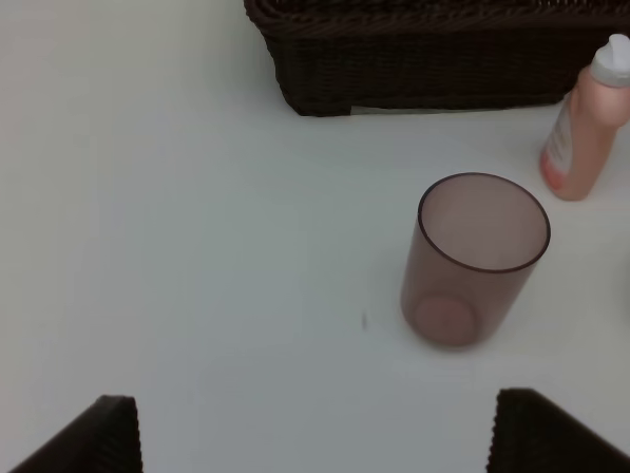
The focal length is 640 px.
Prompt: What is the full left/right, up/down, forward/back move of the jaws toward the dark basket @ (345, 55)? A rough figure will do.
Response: 34 millimeters right, 28 millimeters up, 387 millimeters forward.

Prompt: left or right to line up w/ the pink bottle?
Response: Right.

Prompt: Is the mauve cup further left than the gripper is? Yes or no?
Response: No.

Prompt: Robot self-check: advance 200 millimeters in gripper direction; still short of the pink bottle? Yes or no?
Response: Yes.

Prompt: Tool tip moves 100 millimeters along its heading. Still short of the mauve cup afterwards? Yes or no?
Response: Yes.

